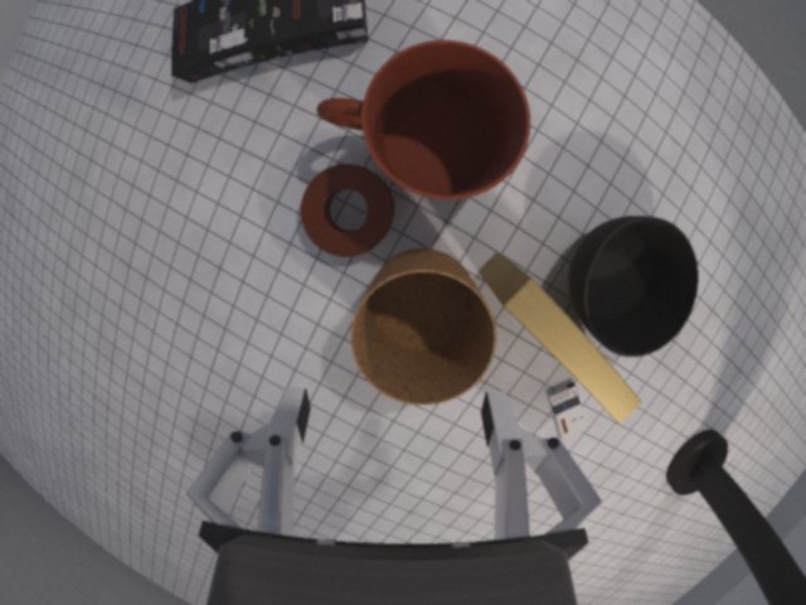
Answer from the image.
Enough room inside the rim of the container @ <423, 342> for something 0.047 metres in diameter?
Yes

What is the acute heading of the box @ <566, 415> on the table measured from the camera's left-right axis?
65°

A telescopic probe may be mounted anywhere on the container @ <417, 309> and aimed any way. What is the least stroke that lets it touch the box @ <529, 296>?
0.007 metres

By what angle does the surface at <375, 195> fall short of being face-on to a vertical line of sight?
0°

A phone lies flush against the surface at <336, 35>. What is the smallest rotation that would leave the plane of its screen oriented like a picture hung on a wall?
1°

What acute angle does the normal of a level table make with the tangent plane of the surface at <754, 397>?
90°

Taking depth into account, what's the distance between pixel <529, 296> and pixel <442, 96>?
0.161 metres

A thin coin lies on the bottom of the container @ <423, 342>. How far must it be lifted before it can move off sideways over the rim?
0.083 metres

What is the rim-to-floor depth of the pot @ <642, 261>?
0.054 metres

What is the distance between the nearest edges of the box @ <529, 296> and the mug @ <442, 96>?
0.051 metres

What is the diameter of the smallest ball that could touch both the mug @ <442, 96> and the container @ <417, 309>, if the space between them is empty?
0.038 metres

